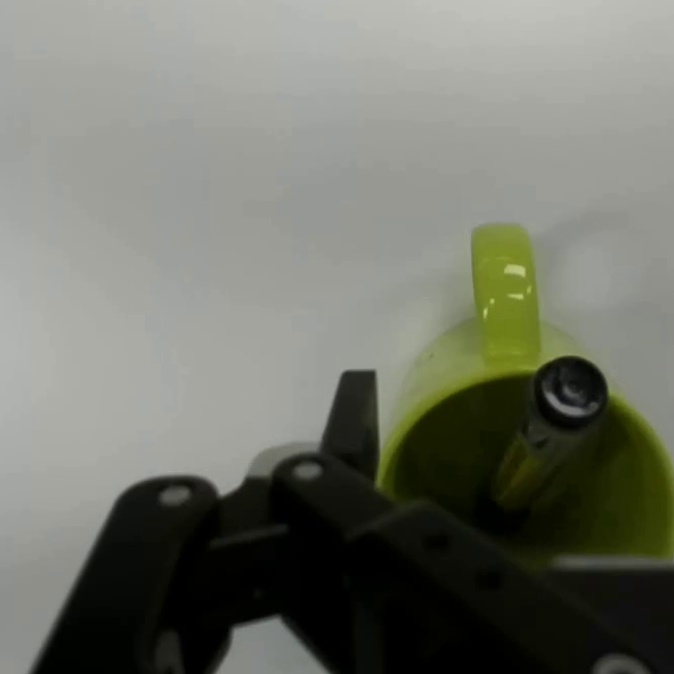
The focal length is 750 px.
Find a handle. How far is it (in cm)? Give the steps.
Pixel: (504, 274)
Endpoints: (474, 294), (536, 288)
Apparent size = sqrt((536 - 474)**2 + (294 - 288)**2) = 62 px
Real size ~ 1.8 cm
Depth = focal length * real size / apparent size = 750 * 1.8 / 62 = 21.8 cm
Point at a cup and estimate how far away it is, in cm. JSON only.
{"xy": [608, 514], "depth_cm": 24.7}
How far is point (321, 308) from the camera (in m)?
0.290
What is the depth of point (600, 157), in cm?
27.8
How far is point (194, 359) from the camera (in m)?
0.294
